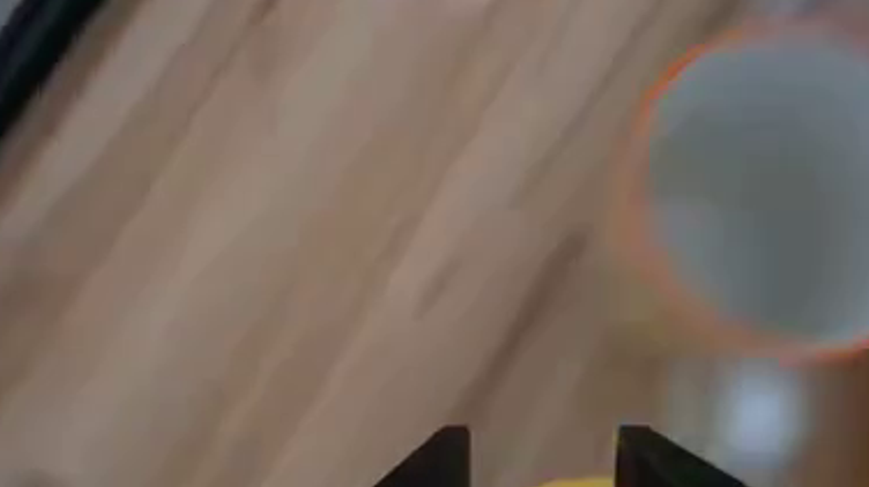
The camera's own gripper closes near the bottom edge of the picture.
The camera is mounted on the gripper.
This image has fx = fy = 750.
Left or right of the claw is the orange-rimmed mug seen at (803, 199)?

right

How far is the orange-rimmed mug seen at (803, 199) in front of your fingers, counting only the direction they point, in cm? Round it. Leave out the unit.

9

